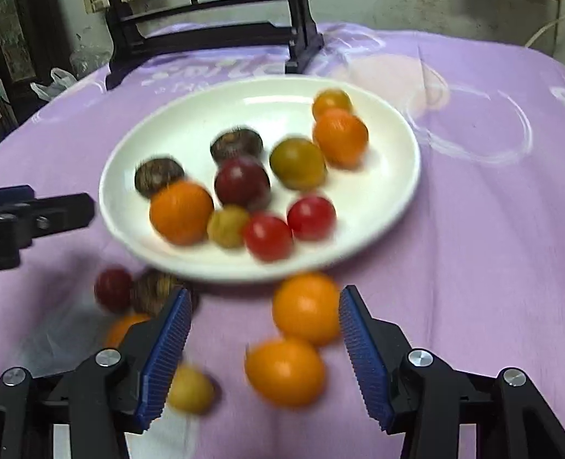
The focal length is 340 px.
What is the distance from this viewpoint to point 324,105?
286 mm

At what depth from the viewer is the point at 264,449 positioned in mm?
140

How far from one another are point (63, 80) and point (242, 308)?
50.10 inches

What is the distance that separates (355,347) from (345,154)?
0.178 m

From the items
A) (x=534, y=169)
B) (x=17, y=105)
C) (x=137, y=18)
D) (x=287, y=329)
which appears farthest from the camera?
(x=17, y=105)

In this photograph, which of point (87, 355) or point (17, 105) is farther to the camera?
point (17, 105)

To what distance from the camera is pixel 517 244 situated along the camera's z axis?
191 mm

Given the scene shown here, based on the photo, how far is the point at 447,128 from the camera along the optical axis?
28.2cm

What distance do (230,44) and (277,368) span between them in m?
0.479

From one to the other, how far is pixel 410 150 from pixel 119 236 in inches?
8.42

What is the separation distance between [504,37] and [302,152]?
100.4cm

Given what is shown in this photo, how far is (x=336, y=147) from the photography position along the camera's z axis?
246mm

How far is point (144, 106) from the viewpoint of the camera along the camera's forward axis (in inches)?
15.90

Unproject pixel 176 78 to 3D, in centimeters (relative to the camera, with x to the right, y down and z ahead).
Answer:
(-15.6, -22.3, 44.8)

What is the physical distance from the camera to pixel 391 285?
194 millimetres

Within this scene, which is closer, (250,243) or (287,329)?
(287,329)

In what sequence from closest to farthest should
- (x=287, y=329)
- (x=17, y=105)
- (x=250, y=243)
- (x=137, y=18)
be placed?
(x=287, y=329) < (x=250, y=243) < (x=137, y=18) < (x=17, y=105)

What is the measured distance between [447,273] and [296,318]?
0.332ft

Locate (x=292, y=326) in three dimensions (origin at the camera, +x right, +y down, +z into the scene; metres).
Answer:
(0.005, 0.048, 0.161)

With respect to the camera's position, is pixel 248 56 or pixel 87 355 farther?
pixel 248 56

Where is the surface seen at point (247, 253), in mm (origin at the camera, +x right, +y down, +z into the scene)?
(-22, 16, 217)

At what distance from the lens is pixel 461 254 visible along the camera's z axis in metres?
0.197

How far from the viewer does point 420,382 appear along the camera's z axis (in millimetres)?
71
